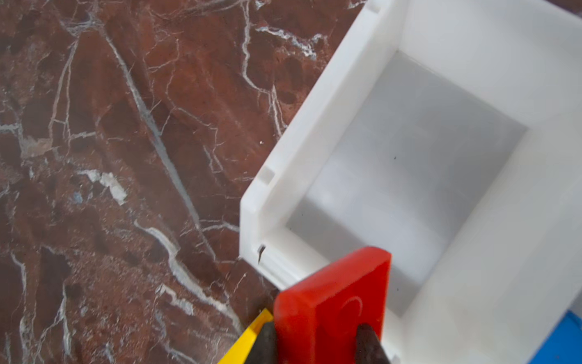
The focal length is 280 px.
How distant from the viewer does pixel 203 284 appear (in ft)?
0.737

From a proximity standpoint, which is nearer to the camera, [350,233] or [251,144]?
[350,233]

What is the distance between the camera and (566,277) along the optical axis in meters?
0.098

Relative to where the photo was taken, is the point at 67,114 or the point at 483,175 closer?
the point at 483,175

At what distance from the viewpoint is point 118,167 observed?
0.250 m

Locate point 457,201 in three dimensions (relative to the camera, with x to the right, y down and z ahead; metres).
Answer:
(0.111, 0.012, 0.176)

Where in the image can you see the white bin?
[398, 13]

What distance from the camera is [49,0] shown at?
0.914 feet

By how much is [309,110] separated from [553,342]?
0.548 feet

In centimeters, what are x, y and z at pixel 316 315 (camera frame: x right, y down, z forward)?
(0.7, 3.1, 7.1)

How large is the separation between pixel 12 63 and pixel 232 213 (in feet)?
0.860

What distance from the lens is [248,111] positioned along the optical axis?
0.726ft

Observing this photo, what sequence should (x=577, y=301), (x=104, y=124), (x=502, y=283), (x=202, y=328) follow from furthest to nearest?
1. (x=104, y=124)
2. (x=202, y=328)
3. (x=577, y=301)
4. (x=502, y=283)

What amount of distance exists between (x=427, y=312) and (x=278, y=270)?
3.45 inches

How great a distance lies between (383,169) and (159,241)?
7.27 inches

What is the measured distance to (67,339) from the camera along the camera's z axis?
0.255 metres

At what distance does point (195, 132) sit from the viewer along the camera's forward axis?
0.233m

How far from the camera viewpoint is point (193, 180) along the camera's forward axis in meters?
0.231
